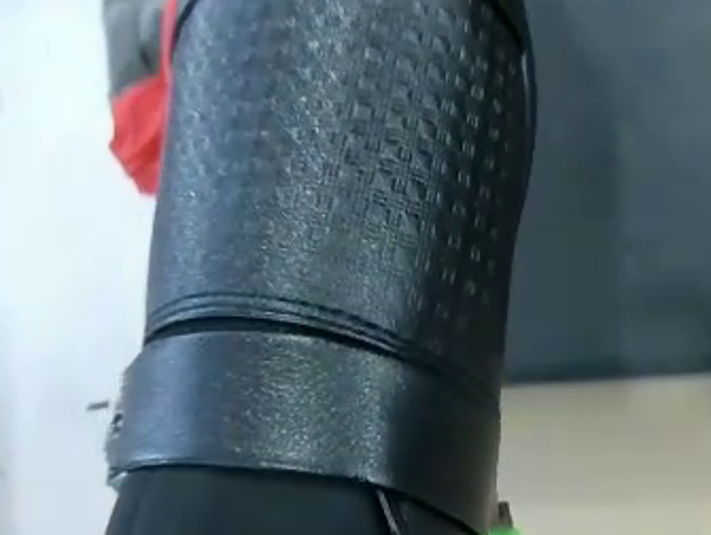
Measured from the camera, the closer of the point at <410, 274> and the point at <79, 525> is the point at <410, 274>.
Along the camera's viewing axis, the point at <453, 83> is 12.5 cm out.
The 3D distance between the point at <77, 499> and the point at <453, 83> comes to 203.3 cm.
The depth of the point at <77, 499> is 190.1 cm.
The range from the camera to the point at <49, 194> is 213.7 cm.
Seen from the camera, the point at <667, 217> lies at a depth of 30.8 cm.
